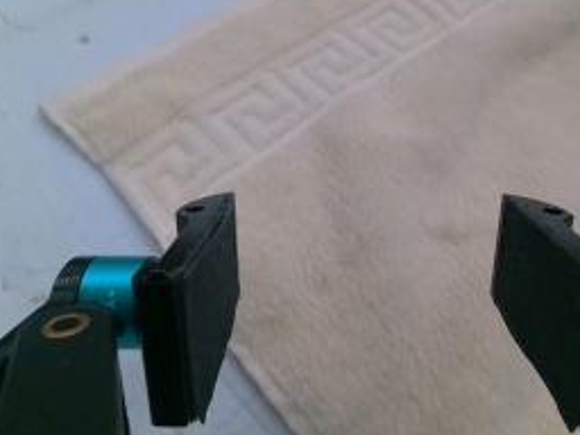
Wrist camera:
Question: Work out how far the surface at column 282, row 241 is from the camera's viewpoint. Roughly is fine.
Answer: 186 millimetres

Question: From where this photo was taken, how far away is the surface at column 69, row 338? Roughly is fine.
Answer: 67 millimetres

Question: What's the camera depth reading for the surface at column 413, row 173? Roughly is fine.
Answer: 204 millimetres

